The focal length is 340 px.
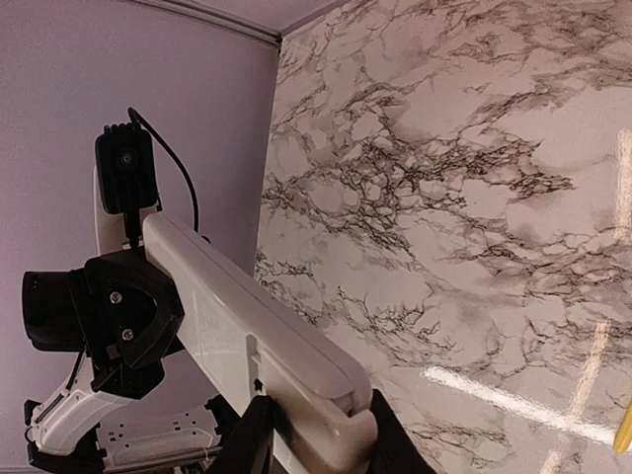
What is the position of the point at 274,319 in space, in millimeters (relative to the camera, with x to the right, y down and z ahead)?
(-9, 23, 91)

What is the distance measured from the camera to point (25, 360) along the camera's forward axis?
476mm

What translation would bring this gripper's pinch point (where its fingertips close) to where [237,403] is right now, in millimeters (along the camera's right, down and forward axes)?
(-28, 9, 16)

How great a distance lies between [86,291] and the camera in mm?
172

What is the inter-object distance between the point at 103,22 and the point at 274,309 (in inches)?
28.02

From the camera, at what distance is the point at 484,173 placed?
0.324 metres

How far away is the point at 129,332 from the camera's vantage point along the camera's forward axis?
0.163 meters

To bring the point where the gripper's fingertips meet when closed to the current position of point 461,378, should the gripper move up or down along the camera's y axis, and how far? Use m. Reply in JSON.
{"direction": "down", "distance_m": 0.108}

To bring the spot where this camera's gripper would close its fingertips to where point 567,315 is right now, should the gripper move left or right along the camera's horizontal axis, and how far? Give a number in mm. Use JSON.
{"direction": "right", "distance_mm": 237}

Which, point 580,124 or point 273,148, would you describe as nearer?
point 580,124

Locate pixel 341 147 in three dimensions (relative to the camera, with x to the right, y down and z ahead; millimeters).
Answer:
(49, -130, 500)

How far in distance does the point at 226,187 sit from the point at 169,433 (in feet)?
1.605

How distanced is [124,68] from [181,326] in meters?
0.620

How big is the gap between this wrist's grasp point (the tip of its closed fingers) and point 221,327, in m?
0.038

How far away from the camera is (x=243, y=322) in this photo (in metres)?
0.091

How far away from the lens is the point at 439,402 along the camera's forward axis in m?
0.345

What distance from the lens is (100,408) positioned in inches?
11.29

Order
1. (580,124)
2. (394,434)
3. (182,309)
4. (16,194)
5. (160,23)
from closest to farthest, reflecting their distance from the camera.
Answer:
(394,434)
(182,309)
(580,124)
(16,194)
(160,23)

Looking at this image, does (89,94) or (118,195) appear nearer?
(118,195)

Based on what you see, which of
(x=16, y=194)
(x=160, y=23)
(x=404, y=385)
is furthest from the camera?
(x=160, y=23)

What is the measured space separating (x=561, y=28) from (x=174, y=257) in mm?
400

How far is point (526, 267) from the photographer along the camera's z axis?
28.3 cm

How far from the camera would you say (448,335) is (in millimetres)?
348

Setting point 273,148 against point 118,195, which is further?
point 273,148

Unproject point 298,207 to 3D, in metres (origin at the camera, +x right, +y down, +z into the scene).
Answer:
(-0.016, -0.045, 0.577)

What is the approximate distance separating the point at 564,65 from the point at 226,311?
1.207 feet

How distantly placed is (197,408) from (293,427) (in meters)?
0.498
